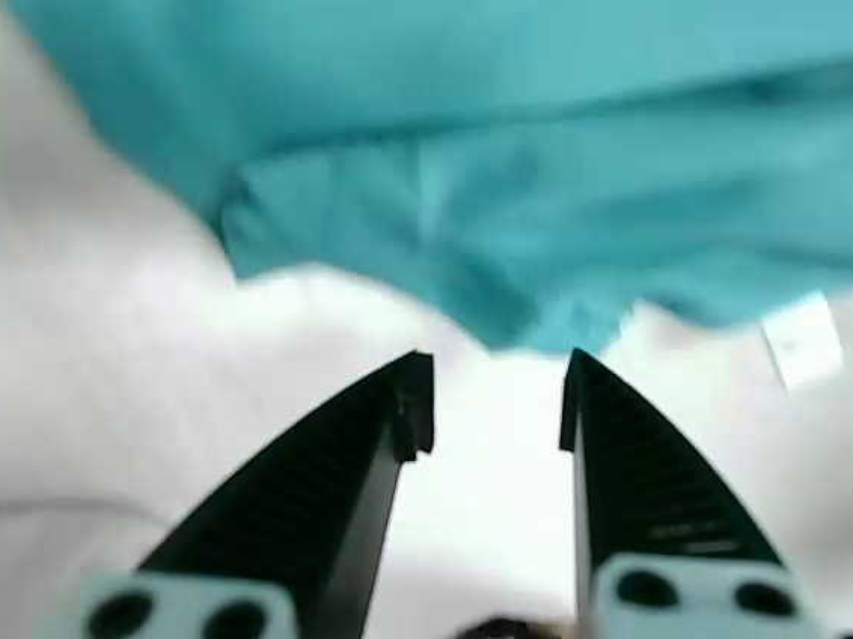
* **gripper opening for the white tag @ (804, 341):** 0.6 inches
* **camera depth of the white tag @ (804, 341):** 6.6 inches
